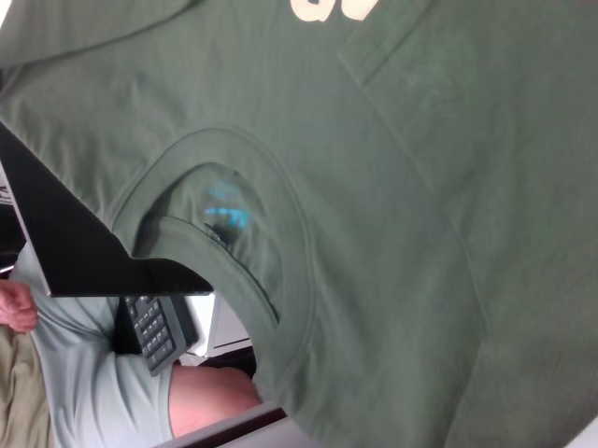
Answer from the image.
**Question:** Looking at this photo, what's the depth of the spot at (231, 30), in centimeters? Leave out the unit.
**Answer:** 31.9

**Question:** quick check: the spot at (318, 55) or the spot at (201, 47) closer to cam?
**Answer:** spot at (318, 55)

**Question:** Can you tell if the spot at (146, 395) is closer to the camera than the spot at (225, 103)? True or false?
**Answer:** false

